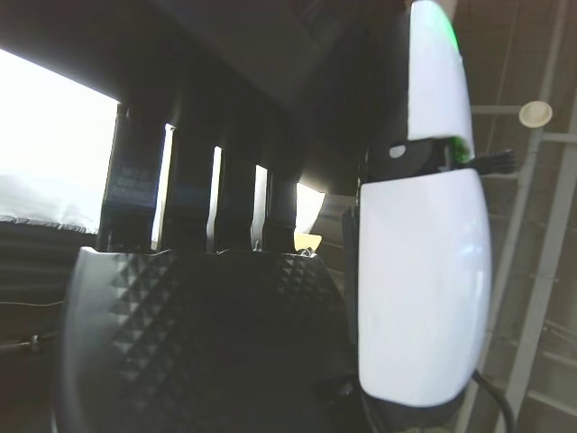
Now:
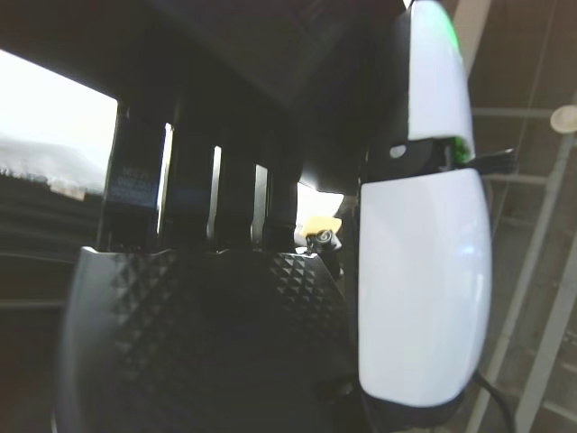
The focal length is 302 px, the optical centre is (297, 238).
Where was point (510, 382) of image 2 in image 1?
[495, 375]
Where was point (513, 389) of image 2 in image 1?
[498, 381]
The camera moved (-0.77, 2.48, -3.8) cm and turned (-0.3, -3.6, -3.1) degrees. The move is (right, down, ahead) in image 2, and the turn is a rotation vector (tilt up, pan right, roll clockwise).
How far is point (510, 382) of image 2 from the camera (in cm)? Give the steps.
In image 1: (495, 375)
Lens distortion: too large to triangulate
Depth by eye: about 201.3 cm
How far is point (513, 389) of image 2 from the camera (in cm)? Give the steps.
In image 1: (498, 381)
Lens distortion: too large to triangulate
Depth by eye: about 200.0 cm
